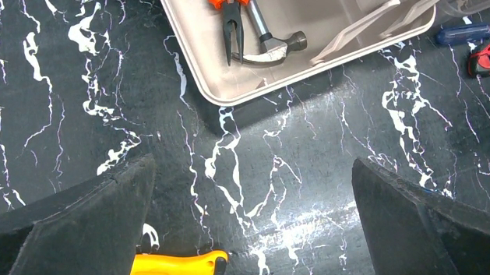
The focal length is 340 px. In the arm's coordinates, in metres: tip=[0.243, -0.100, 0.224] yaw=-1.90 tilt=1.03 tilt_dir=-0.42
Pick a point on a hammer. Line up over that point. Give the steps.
Hammer: pixel (276, 47)
Where the gripper would land: (227, 168)
Gap right in the image ≈ 0.049 m
Gap up in the image ≈ 0.127 m
Image right, in the arm's axes = (cos(yaw), sin(yaw)) = (cos(-1.90), sin(-1.90)) = (-0.323, -0.946)
Image up, in the arm's axes = (-sin(yaw), cos(yaw)) = (0.946, -0.323)
Move = gap right * image right + gap up * image up = 0.049 * (-0.323, -0.946) + 0.127 * (0.946, -0.323) = (0.104, -0.087) m
New position = tip + move = (0.243, -0.100) + (0.104, -0.087) = (0.347, -0.187) m
Length of the move = sqrt(0.104^2 + (-0.087)^2) = 0.136 m
Lined up already (within 0.02 m)? 0.136 >= 0.02, so no
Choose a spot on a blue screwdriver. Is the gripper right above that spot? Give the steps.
Blue screwdriver: pixel (452, 36)
Where the gripper would land: (227, 168)
Gap right in the image ≈ 0.262 m
Gap up in the image ≈ 0.154 m
Image right, in the arm's axes = (cos(yaw), sin(yaw)) = (cos(-1.90), sin(-1.90)) = (-0.323, -0.946)
Image up, in the arm's axes = (-sin(yaw), cos(yaw)) = (0.946, -0.323)
Move = gap right * image right + gap up * image up = 0.262 * (-0.323, -0.946) + 0.154 * (0.946, -0.323) = (0.061, -0.298) m
New position = tip + move = (0.243, -0.100) + (0.061, -0.298) = (0.304, -0.398) m
Length of the move = sqrt(0.061^2 + (-0.298)^2) = 0.304 m
Lined up (within 0.02 m)? 0.304 >= 0.02, so no
